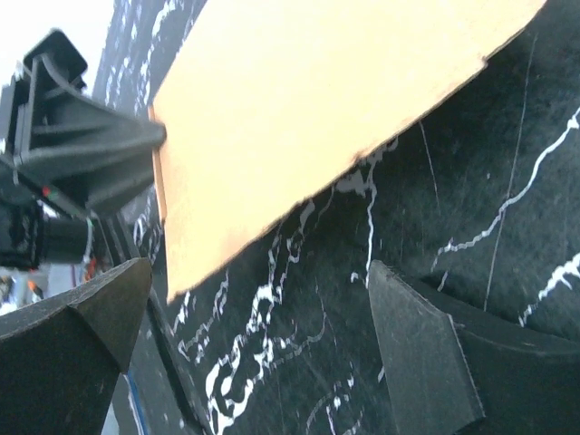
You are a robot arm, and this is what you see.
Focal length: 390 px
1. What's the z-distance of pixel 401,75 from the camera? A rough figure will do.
11 centimetres
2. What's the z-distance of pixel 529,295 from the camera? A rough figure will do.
13 centimetres
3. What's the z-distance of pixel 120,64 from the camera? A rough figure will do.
53 centimetres
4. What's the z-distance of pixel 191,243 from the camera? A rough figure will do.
20 centimetres
